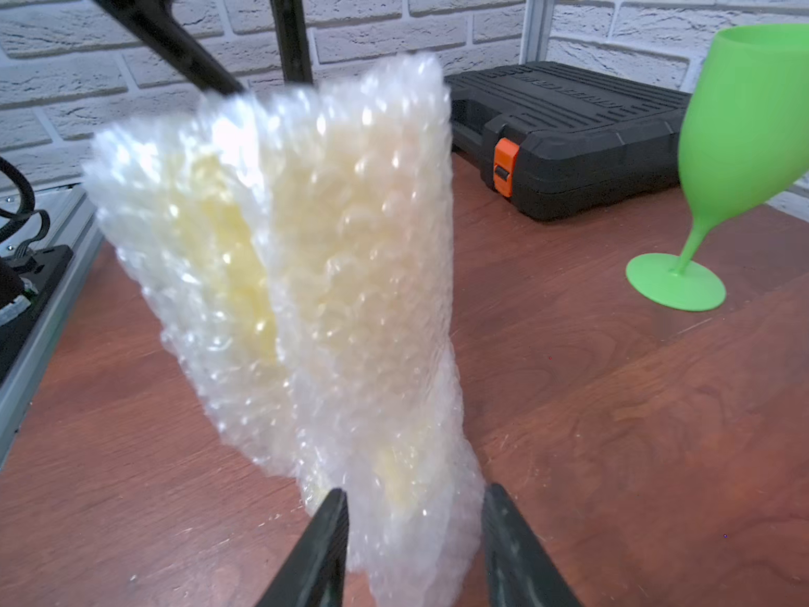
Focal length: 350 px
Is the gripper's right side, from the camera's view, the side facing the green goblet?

yes

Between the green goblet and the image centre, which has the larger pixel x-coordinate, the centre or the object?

the object

